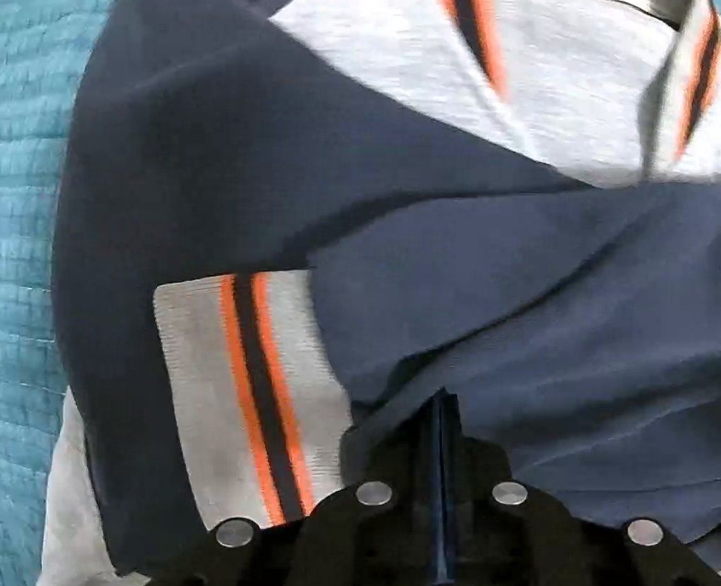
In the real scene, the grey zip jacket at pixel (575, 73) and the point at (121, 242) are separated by 162 mm, point to point.
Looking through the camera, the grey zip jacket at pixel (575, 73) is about 127 mm away.
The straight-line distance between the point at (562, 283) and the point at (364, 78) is 86 mm.
